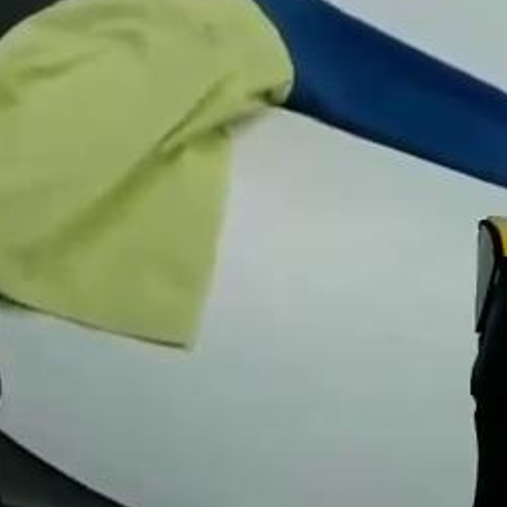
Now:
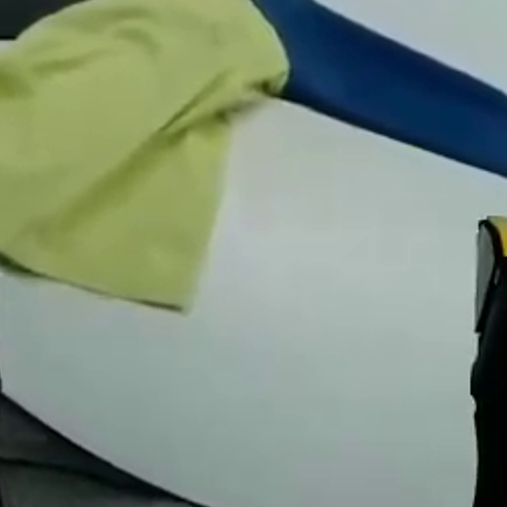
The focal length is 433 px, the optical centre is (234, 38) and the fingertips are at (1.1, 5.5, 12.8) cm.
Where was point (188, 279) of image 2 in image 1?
[190, 314]
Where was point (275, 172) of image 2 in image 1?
[280, 191]
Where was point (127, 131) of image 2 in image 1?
[119, 145]
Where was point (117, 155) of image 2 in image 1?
[111, 173]
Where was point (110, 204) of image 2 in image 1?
[104, 227]
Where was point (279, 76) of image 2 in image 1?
[284, 84]
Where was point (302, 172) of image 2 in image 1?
[308, 190]
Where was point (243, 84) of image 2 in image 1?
[244, 94]
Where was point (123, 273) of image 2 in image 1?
[119, 307]
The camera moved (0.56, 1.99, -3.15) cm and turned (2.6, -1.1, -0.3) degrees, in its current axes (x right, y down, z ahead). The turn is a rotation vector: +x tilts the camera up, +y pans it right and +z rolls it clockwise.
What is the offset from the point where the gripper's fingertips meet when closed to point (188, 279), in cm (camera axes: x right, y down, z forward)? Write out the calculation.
In image 1: (190, 314)
Lens distortion: too large to triangulate
Depth by eye ~ 25.5 cm
Right of the camera ~ -3.1 cm
Down from the camera ~ 16.1 cm
Offset = (right, down, depth) - fingertips = (-3.1, 16.1, 25.5) - (1.1, 5.5, 12.8) = (-4.2, 10.6, 12.7) cm
If I closed now, would that point be between the fingertips? no
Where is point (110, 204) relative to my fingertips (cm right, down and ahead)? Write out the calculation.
In image 1: (104, 227)
Lens distortion: too large to triangulate
Depth by eye ~ 30.2 cm
Right of the camera ~ -9.4 cm
Down from the camera ~ 12.7 cm
Offset = (right, down, depth) - fingertips = (-9.4, 12.7, 30.2) - (1.1, 5.5, 12.8) = (-10.5, 7.2, 17.4) cm
If I closed now, would that point be between the fingertips? no
